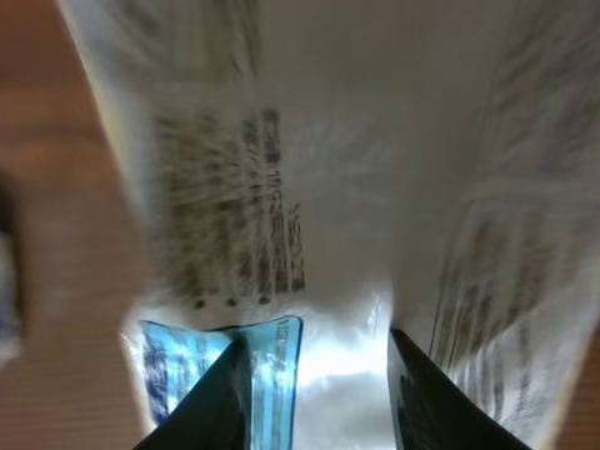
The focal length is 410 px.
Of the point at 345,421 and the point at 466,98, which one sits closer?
the point at 466,98

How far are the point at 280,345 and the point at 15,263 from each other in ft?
0.298

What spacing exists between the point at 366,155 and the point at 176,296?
0.074 metres

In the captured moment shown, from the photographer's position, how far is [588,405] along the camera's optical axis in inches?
5.17

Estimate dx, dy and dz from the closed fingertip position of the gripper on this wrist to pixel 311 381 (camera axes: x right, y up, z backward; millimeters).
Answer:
(2, -17, -39)

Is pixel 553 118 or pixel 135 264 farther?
pixel 135 264

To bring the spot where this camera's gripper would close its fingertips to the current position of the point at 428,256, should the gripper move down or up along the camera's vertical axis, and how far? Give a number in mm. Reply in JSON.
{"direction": "up", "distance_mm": 25}

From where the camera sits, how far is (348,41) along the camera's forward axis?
95 millimetres

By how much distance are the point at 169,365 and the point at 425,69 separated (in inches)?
4.88

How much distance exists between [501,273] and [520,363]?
34mm

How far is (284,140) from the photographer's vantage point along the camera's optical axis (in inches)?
4.20

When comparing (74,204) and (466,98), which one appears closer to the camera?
(466,98)

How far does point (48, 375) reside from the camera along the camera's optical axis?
0.154 metres

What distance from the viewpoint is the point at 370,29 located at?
9.4 centimetres

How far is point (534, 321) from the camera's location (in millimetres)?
121

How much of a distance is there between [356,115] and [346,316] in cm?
6.0

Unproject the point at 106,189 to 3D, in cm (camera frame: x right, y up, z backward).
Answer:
(-5.6, 1.0, -11.9)

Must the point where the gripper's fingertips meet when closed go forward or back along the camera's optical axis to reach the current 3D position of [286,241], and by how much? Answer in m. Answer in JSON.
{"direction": "forward", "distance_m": 0.023}

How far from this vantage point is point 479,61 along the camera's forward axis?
0.094 m

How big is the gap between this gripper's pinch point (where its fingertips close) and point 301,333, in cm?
3.2

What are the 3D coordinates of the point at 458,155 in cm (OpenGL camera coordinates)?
(4.1, 1.8, -10.4)

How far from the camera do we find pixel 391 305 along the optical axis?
0.122m

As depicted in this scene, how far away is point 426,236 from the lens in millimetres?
113

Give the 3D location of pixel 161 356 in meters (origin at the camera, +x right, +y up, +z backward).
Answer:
(-0.048, -0.046, -0.142)

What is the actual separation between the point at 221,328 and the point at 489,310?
0.083 metres
